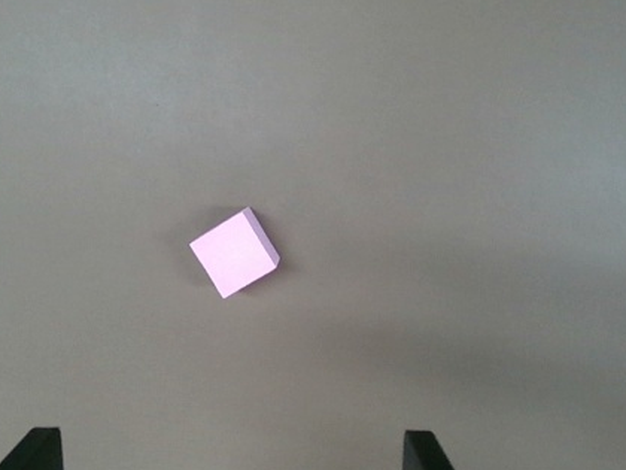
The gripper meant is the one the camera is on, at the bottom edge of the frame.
Q1. How far ahead of the fingertips, along the approach axis, is the pink foam cube at <236, 252>?
A: 82.2 cm B: 38.2 cm C: 176.9 cm D: 380.6 cm
A1. B

Q2. In the gripper's frame of reference, is the pink foam cube at <236, 252> up or down from the jaws' axis, and how much?
A: up: 2.2 cm B: down: 2.2 cm
A2. A

